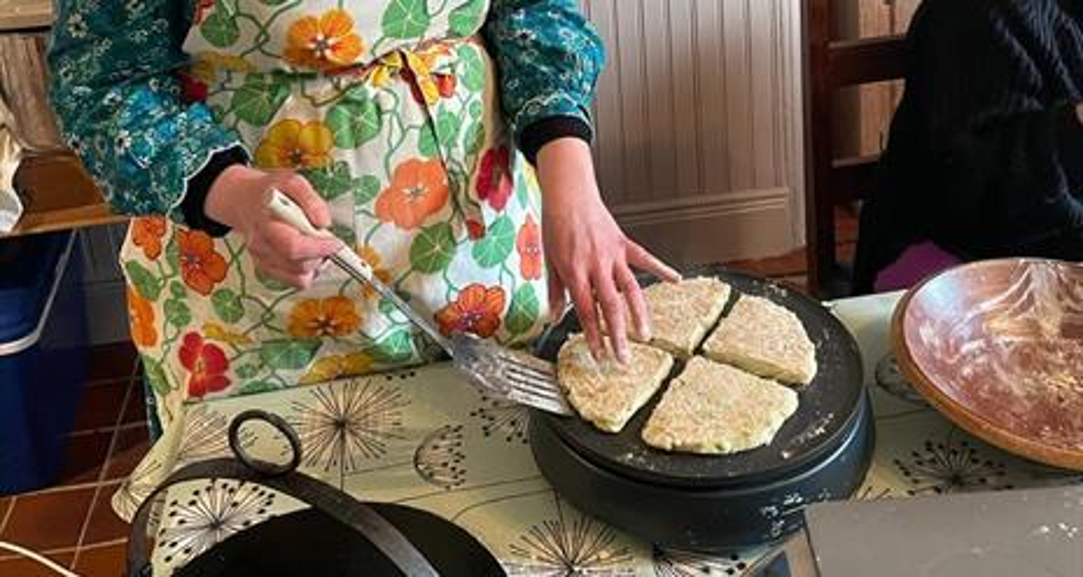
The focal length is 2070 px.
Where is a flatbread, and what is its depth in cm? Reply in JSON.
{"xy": [717, 409], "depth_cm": 208.0}
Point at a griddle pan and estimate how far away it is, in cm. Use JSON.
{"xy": [752, 463], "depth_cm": 199.9}
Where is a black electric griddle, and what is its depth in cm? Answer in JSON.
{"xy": [720, 480], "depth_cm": 198.1}
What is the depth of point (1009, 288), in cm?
231.5
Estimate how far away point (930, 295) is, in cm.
228.0
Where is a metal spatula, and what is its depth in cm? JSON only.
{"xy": [458, 346], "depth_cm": 219.4}
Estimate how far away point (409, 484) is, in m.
2.171
